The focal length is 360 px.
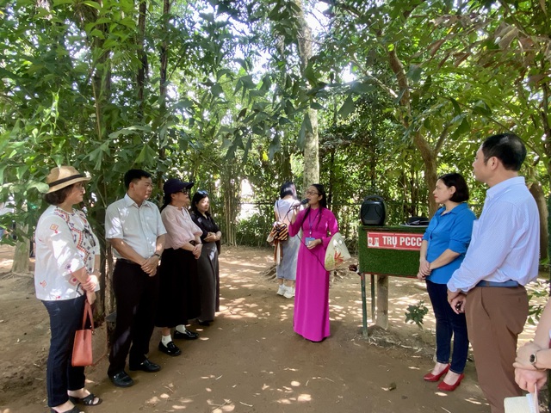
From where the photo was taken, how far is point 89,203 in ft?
10.6

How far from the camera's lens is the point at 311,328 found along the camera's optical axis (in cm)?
352

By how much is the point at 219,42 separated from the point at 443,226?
6.49 feet

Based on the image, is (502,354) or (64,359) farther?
(64,359)

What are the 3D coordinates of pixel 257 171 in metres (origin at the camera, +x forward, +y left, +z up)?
(9.91, 0.49, 0.96)

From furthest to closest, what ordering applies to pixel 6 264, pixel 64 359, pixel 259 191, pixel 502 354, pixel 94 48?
pixel 259 191, pixel 6 264, pixel 94 48, pixel 64 359, pixel 502 354

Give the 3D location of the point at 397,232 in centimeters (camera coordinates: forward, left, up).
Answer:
(316, -107, -23)

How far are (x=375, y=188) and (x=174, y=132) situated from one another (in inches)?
261

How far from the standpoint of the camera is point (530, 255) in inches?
68.7

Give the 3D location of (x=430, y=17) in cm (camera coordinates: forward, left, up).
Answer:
(232, -100, 122)

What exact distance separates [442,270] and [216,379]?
195 centimetres

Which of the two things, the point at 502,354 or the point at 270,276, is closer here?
the point at 502,354

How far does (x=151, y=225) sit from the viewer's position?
9.72ft

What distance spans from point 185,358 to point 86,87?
8.18ft

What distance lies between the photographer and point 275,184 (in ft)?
32.3

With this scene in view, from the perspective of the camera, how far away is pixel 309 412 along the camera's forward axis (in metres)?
2.44

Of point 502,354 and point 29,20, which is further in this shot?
point 29,20

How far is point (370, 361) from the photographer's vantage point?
313 cm

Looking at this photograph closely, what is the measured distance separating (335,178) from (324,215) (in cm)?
557

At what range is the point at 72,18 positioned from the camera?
10.5ft

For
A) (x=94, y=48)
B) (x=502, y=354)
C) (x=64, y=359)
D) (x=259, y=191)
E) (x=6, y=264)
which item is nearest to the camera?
(x=502, y=354)

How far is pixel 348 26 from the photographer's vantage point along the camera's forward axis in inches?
88.5

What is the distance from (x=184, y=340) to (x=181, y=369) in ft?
1.98
